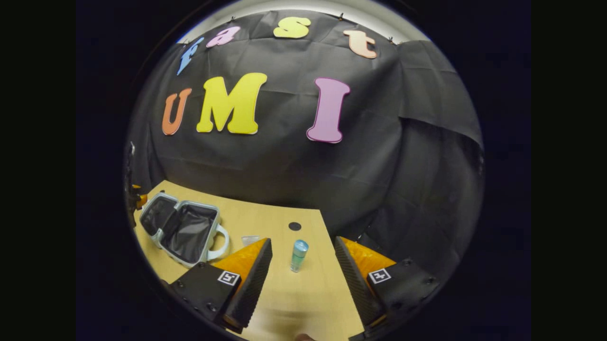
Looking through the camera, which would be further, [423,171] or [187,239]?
[423,171]

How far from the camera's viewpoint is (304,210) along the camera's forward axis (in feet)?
2.56

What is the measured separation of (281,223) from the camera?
65.3 cm

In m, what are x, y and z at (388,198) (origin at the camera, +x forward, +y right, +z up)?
(0.830, 0.532, -0.088)

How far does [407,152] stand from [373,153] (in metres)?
0.21

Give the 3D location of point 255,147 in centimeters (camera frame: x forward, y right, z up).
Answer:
(62.3, -18.4, 18.1)

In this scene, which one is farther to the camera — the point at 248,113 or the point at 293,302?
the point at 248,113

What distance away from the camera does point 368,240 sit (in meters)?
0.96

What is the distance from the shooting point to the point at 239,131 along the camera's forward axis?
59.0 centimetres

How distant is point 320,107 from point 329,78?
169 millimetres

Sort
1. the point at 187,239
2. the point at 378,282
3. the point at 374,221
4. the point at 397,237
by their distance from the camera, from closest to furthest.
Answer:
the point at 378,282
the point at 187,239
the point at 397,237
the point at 374,221

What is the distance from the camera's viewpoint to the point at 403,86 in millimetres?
564

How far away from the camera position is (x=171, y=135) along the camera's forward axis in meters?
0.56

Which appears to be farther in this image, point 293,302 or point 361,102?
point 361,102

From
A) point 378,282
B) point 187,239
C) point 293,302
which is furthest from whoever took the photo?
point 187,239

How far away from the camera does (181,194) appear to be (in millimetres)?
649

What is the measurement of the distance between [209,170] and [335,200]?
2.198ft

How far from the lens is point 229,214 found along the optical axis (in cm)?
62.8

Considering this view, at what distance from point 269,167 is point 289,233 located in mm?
334

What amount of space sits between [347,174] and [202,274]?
2.480ft

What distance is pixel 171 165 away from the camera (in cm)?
60.5

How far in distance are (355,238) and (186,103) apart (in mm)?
1395

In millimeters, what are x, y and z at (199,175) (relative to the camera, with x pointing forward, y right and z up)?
(681, -515, 57)
